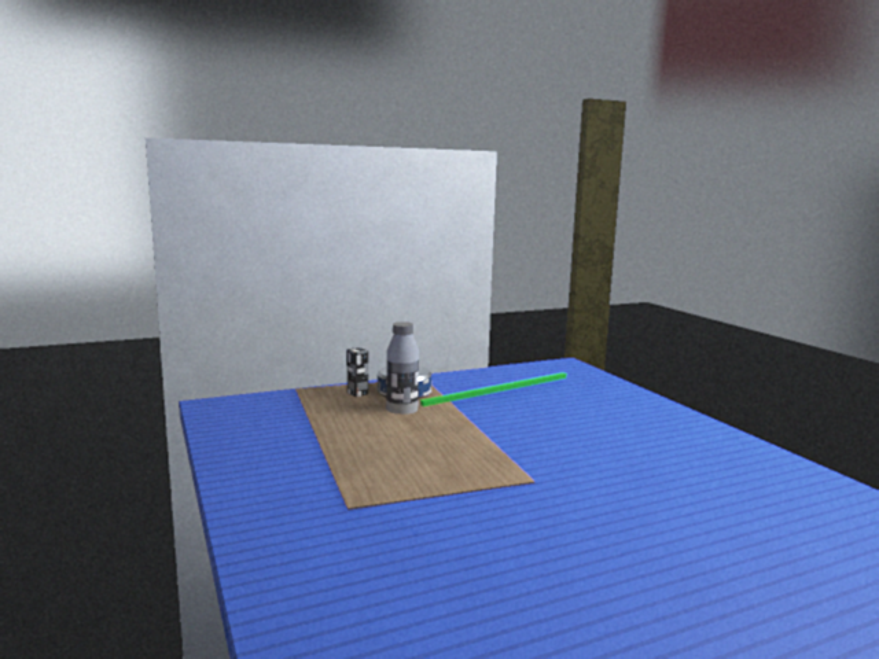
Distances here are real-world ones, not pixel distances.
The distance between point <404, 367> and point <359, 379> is 4 inches.
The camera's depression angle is 13 degrees.
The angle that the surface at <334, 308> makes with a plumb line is 0 degrees.
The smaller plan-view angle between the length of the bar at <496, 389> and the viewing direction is 56 degrees.
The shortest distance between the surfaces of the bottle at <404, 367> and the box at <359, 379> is 2 inches.
